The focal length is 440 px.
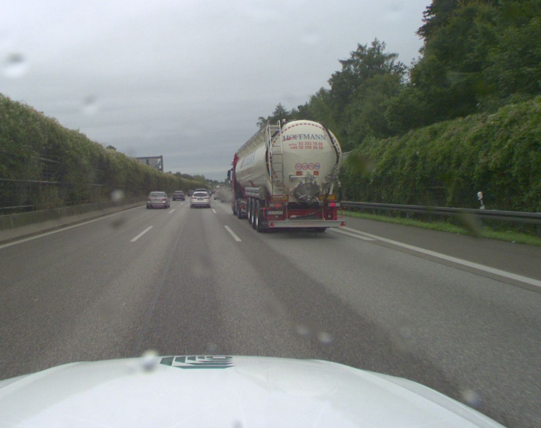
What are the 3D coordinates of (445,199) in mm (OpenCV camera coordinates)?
(7779, -752, 22393)

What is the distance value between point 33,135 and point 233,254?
11.5m

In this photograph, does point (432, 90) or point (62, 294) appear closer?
point (62, 294)

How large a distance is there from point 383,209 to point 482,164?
35.2 ft

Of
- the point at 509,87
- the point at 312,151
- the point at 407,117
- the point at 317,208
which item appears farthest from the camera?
the point at 407,117

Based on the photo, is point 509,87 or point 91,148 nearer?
point 509,87

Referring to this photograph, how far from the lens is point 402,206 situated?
71.6 ft

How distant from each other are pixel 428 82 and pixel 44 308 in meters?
23.1

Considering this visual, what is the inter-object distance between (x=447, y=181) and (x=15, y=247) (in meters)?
17.2

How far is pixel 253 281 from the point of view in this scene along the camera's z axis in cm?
748

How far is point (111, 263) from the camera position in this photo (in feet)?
29.5

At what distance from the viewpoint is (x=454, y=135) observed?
66.6 ft

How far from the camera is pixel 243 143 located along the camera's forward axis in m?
21.0

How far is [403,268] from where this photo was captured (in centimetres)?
899

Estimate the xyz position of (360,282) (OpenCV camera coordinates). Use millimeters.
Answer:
(1358, 1071, 7642)

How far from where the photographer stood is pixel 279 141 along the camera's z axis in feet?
43.4

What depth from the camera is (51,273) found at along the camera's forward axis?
25.2 ft

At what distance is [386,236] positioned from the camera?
1506cm

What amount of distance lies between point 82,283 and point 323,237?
872cm

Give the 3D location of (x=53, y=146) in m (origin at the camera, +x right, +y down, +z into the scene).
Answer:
(-10.37, -3.12, 19.34)

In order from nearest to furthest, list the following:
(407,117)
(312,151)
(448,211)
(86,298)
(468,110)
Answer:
(86,298)
(312,151)
(448,211)
(468,110)
(407,117)

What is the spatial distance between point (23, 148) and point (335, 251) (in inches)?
468
